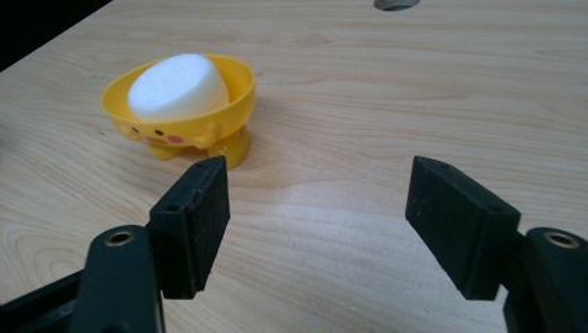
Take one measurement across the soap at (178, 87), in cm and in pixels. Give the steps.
Physical span ≈ 6.3 cm
Endpoints: (128, 105), (219, 74)
Span in pixels = sqrt((219 - 128)^2 + (105 - 74)^2) = 96 px
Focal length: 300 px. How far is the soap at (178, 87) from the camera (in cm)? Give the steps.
Depth = focal length * physical span / span in pixels = 300 * 6.3 / 96 = 19.7 cm
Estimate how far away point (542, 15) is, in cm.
25.9
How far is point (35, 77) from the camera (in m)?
0.425
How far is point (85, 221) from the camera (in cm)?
22.4
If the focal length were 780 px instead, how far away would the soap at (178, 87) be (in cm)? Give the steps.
Depth = focal length * physical span / span in pixels = 780 * 6.3 / 96 = 51.2 cm
